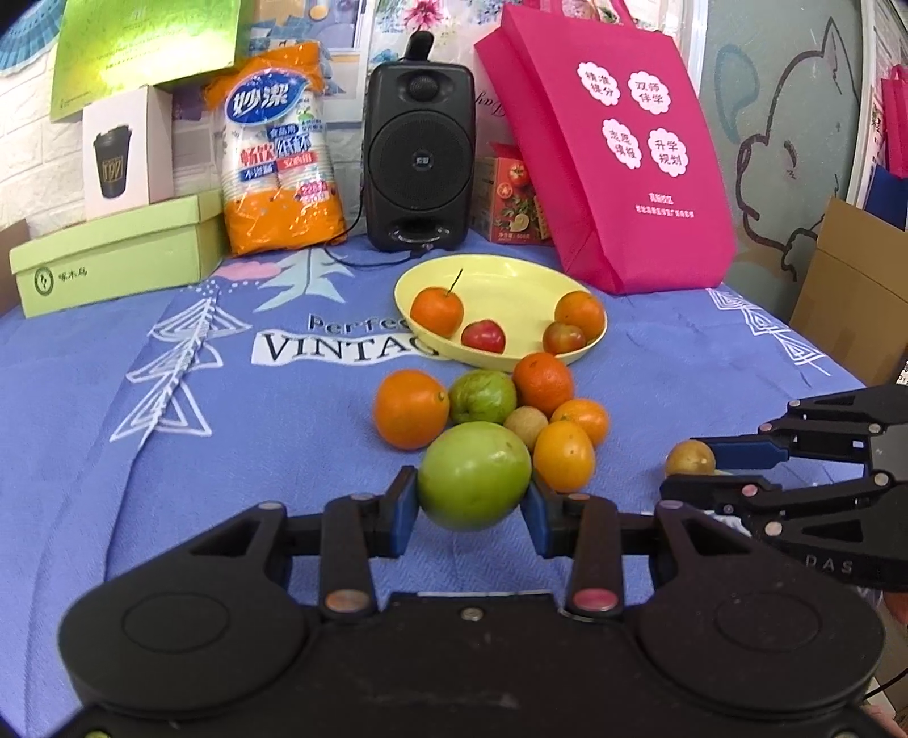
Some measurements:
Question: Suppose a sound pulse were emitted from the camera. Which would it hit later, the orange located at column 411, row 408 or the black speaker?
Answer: the black speaker

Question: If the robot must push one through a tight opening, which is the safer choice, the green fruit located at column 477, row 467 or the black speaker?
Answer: the green fruit

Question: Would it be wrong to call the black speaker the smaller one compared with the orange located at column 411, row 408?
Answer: yes

